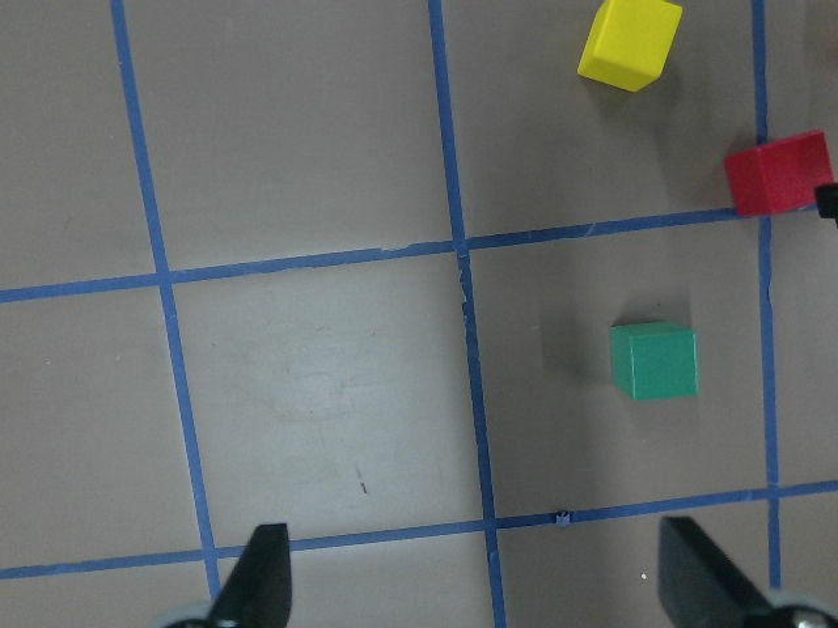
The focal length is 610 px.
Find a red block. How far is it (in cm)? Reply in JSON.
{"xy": [775, 177], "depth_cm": 42.8}
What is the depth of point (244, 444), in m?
0.508
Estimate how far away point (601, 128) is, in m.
0.472
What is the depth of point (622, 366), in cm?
47.0
